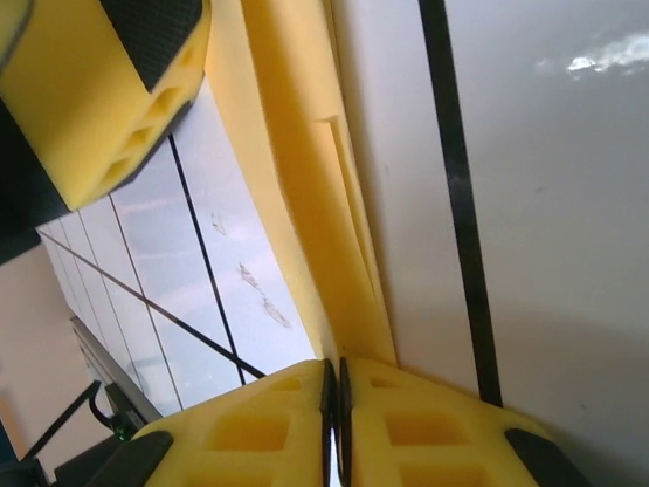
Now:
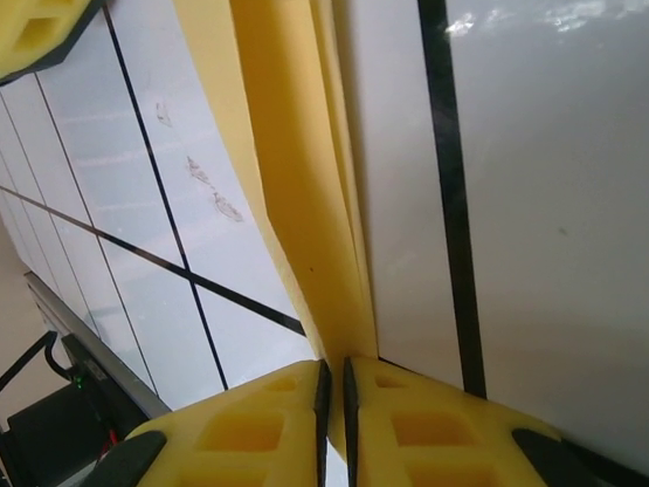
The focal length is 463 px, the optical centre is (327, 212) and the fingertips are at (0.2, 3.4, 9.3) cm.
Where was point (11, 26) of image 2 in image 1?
[98, 172]
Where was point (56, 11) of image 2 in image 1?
[132, 150]
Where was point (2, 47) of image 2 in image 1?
[89, 188]
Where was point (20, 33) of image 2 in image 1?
[104, 174]
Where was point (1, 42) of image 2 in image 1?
[89, 185]
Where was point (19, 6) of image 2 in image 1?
[106, 157]
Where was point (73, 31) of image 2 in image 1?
[143, 159]
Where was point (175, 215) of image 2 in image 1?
[223, 300]
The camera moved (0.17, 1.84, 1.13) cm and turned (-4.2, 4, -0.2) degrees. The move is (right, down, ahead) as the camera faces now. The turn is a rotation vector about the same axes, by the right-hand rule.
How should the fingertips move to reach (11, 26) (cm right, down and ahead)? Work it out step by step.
Same point in image 1: (98, 172)
Lens distortion: small
Without the rotation = (98, 172) rotated by (4.2, -4, 0.2) degrees = (54, 134)
Shift in y = 134 - 26 = 108 px
Pixels from centre = 134 - 212 = -78 px
Depth = (focal length * move down - pixels from centre * move ahead) / shift = (463 * 1.84 - (-78) * 1.13) / 108 = (851.92 - (-88.14)) / 108 = 940.06 / 108 = 8.7 cm
Right of the camera = (x - centre x) * depth / focal length = (11 - 327) * 8.7 / 463 = -5.9 cm
Down from the camera = (y - centre y) * depth / focal length = (26 - 212) * 8.7 / 463 = -3.5 cm
From the fingertips = (right, down, depth) - fingertips = (-5.9, -3.5, 8.7) - (0.2, 3.4, 9.3) = (-6.1, -6.9, -0.6) cm
Would closing now pinch that exact spot? no
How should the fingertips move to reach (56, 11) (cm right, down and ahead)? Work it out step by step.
Same point in image 1: (132, 150)
Lens distortion: small
Without the rotation = (132, 150) rotated by (4.2, -4, 0.2) degrees = (90, 112)
Shift in y = 112 - 11 = 101 px
Pixels from centre = 112 - 212 = -100 px
Depth = (focal length * move down - pixels from centre * move ahead) / shift = (463 * 1.84 - (-100) * 1.13) / 101 = (851.92 - (-113)) / 101 = 964.92 / 101 = 9.6 cm
Right of the camera = (x - centre x) * depth / focal length = (56 - 327) * 9.6 / 463 = -5.6 cm
Down from the camera = (y - centre y) * depth / focal length = (11 - 212) * 9.6 / 463 = -4.2 cm
From the fingertips = (right, down, depth) - fingertips = (-5.6, -4.2, 9.6) - (0.2, 3.4, 9.3) = (-5.8, -7.6, 0.3) cm
Would closing now pinch that exact spot? no
